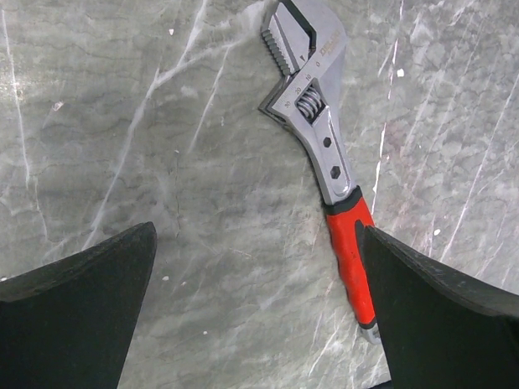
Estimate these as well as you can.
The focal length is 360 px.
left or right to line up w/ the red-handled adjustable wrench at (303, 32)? right
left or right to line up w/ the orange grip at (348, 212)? right
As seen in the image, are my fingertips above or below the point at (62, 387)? above
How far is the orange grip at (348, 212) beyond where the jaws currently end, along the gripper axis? 5.7 centimetres
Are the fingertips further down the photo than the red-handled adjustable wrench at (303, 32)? yes
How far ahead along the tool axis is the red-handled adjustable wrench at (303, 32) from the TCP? 10.9 centimetres
